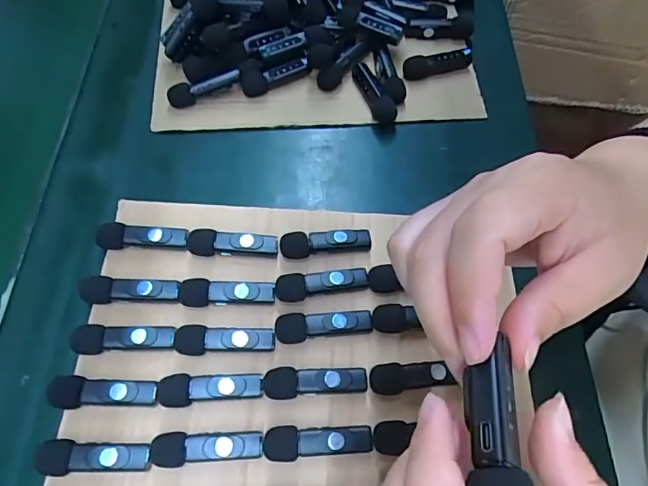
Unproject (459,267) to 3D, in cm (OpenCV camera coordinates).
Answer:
(4.7, 0.8, 16.3)

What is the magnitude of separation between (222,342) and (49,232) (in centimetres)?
16.7

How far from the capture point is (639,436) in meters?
0.317

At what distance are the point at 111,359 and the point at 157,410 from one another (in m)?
0.045

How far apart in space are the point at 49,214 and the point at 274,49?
8.97 inches

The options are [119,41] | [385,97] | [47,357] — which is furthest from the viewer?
[119,41]

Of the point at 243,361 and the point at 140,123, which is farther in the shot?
the point at 140,123

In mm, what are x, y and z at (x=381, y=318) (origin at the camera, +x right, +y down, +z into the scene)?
(39, 51, 325)

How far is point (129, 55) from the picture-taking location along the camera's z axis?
0.435m

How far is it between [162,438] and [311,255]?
154 mm

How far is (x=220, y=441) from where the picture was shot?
0.917 feet

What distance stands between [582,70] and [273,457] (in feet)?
1.991

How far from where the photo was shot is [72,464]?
0.896 feet

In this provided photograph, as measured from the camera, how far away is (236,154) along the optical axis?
1.316ft

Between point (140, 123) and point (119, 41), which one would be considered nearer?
point (140, 123)

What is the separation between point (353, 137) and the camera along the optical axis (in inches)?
16.30

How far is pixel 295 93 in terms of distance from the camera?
0.433 metres

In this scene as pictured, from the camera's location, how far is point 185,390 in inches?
11.79

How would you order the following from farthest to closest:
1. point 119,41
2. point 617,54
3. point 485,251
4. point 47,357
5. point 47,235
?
point 617,54, point 119,41, point 47,235, point 47,357, point 485,251

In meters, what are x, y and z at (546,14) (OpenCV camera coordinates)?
(0.267, -0.275, 0.574)

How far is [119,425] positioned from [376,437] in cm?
16.0

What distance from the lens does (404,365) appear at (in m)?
0.309

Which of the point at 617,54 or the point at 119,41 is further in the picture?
the point at 617,54
